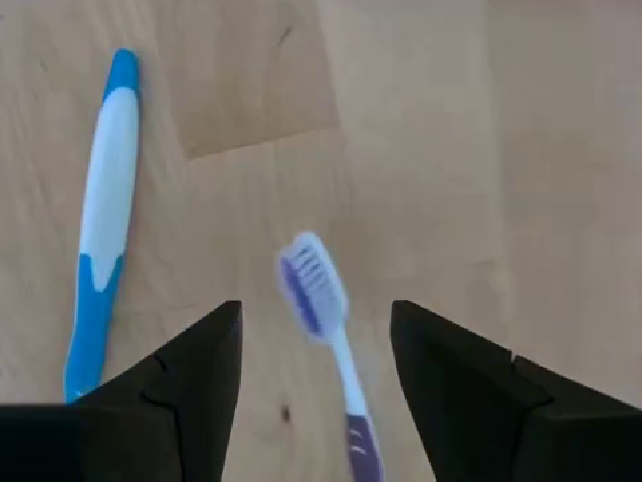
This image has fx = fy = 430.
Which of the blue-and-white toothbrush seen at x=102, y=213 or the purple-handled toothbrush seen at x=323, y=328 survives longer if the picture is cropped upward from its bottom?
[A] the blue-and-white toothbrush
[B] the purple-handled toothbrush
[A] the blue-and-white toothbrush
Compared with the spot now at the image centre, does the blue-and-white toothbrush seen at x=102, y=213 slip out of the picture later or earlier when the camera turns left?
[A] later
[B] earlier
[A] later
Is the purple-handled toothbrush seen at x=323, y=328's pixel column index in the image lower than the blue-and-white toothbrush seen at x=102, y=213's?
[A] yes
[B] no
[B] no
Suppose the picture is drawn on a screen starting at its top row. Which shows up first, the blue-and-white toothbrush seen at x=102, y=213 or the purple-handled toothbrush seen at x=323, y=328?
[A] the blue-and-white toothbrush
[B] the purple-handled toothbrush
[A] the blue-and-white toothbrush
